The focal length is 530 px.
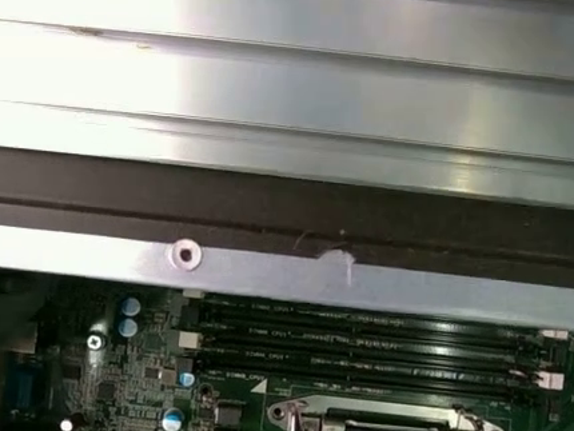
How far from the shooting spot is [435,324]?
0.231 meters

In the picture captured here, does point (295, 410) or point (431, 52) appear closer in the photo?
point (295, 410)

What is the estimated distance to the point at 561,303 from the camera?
0.084 m

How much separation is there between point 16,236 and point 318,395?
6.81 inches

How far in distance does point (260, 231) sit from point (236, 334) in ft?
0.493

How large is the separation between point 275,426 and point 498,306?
0.161 m

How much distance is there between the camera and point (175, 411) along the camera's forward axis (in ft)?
0.710

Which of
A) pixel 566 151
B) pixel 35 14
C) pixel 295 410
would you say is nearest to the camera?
pixel 295 410

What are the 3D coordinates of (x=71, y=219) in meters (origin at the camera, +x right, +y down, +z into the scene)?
(-0.033, 0.001, 0.078)

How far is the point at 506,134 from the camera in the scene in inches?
10.81

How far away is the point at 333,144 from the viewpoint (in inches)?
10.63

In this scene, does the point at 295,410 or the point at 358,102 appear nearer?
the point at 295,410

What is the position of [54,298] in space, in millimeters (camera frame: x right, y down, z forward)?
(-101, 36, 218)

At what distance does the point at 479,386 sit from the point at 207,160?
0.163 meters

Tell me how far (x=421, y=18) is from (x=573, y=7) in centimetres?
7.5

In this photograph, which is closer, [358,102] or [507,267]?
[507,267]

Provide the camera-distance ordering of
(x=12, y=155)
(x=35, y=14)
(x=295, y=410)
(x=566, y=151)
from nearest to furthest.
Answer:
(x=12, y=155)
(x=295, y=410)
(x=35, y=14)
(x=566, y=151)

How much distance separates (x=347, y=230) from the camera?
8.1cm

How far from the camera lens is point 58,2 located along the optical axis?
0.846ft

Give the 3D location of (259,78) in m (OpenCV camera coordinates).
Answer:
(-0.014, -0.067, 0.266)

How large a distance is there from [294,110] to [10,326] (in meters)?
0.168

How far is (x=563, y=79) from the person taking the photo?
277 mm

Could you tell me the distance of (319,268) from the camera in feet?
0.266
